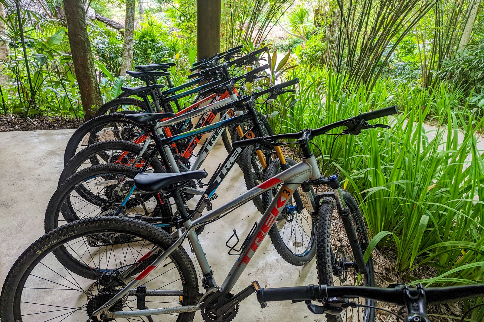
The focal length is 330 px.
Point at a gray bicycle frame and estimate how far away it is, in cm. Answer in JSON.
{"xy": [248, 250], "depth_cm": 137.6}
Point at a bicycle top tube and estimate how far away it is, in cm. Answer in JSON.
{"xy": [204, 129], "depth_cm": 169.6}
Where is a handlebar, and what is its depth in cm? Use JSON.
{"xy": [322, 129], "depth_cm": 123.8}
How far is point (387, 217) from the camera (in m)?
1.832
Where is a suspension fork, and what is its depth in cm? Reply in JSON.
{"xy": [348, 224], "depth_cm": 137.4}
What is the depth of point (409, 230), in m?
1.630
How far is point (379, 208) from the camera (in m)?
1.803
